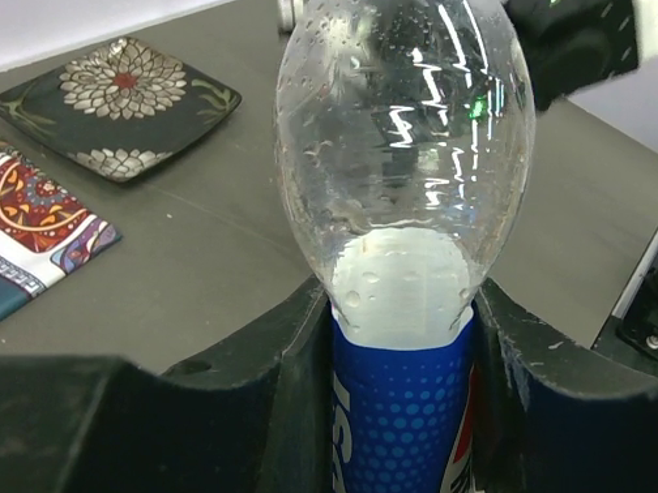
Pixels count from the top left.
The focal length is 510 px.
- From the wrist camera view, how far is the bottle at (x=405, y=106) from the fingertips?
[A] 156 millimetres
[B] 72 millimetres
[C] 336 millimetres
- B
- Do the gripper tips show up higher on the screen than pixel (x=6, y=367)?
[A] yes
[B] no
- A
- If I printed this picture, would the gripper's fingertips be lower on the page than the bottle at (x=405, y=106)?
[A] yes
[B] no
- A
